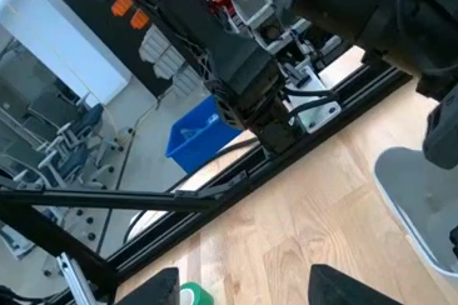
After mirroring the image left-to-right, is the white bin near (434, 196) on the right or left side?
Left

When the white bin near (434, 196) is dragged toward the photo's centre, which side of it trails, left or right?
Right

